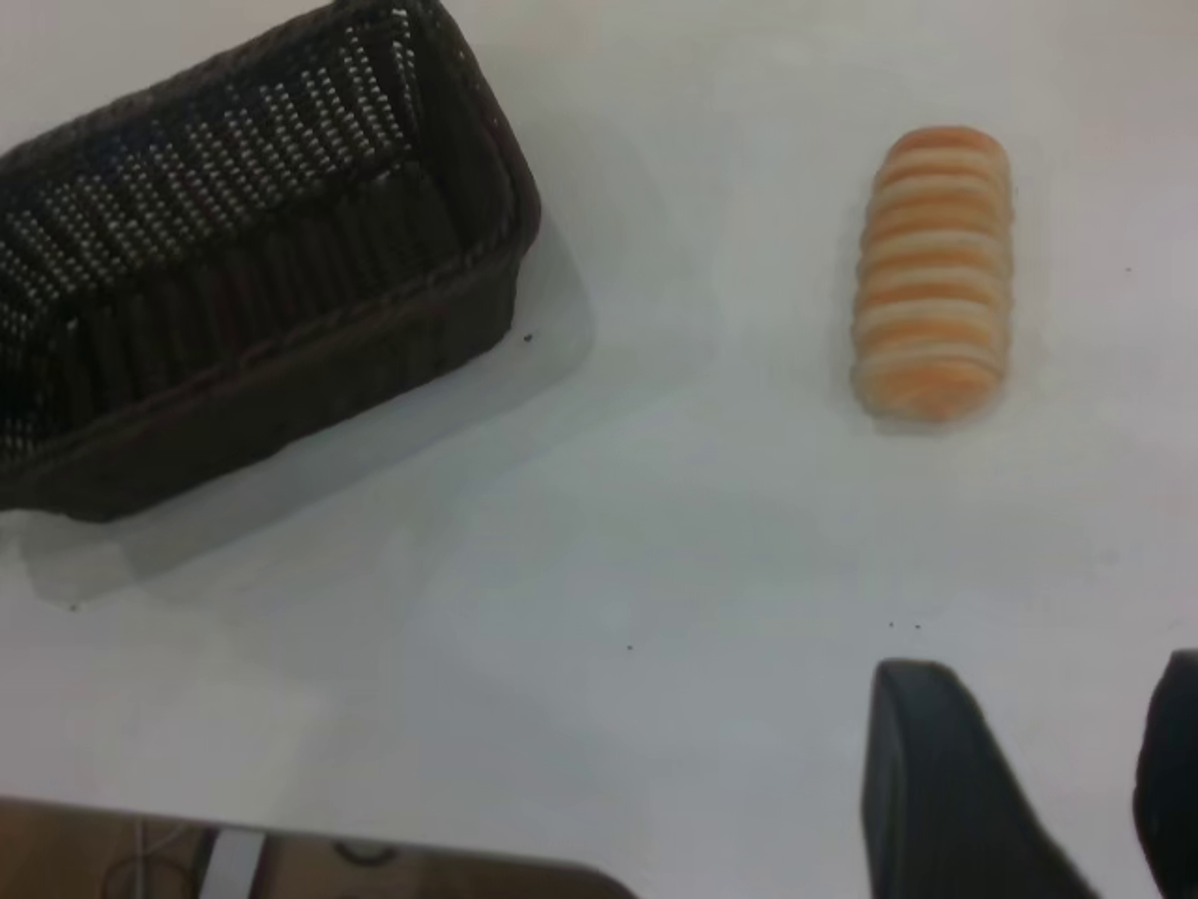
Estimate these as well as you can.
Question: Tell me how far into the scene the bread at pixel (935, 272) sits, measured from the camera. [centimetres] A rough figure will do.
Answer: 48 cm

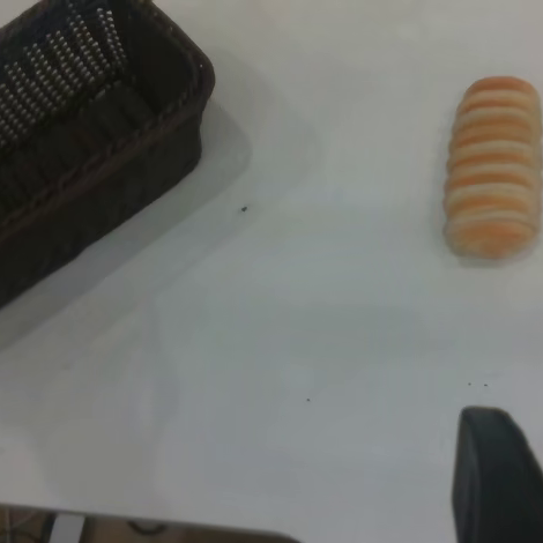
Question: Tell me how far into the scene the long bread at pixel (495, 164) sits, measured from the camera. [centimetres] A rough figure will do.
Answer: 48 cm

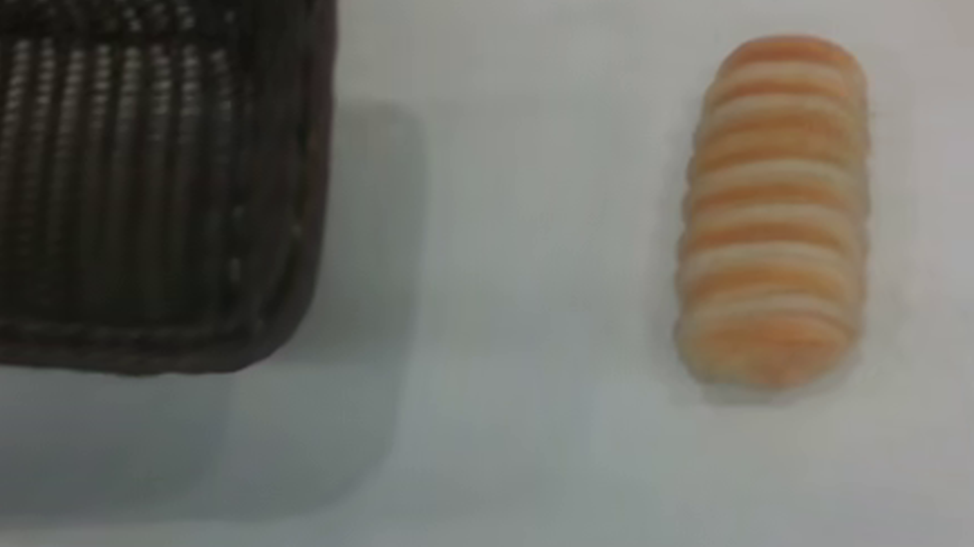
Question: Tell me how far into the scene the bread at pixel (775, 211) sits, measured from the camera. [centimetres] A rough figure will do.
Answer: 48 cm

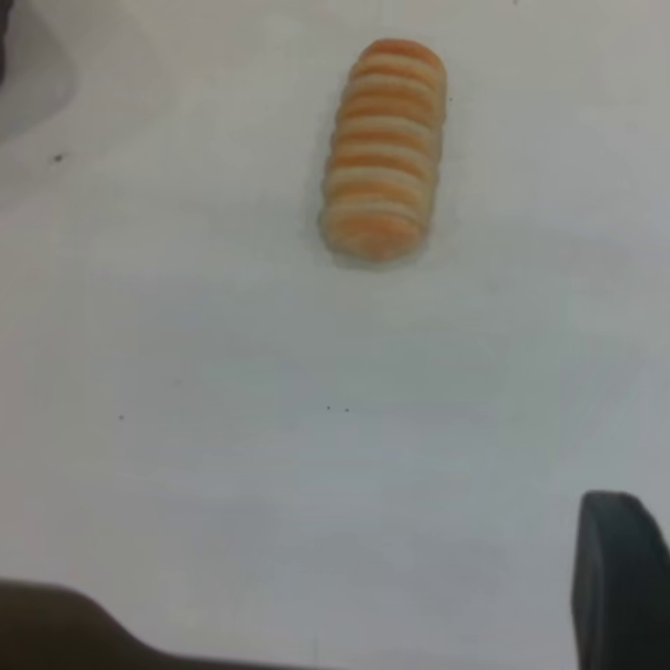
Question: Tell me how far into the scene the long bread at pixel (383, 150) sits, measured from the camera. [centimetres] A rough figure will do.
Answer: 47 cm

